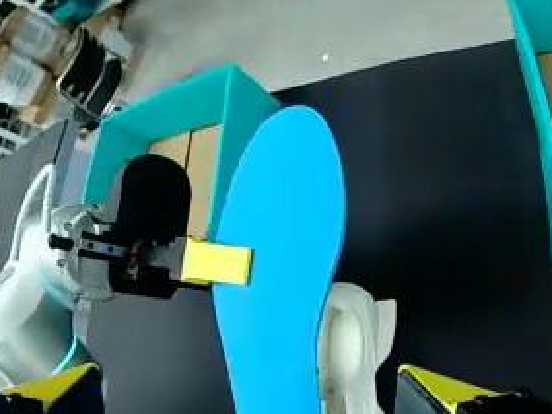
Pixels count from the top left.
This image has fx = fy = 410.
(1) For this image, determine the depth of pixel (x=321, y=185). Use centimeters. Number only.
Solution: 21.9
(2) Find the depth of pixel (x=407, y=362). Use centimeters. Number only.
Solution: 46.8
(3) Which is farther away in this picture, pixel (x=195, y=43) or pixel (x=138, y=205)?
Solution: pixel (x=195, y=43)
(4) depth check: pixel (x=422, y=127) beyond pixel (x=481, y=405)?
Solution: Yes
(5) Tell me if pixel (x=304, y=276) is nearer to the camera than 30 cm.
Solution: Yes
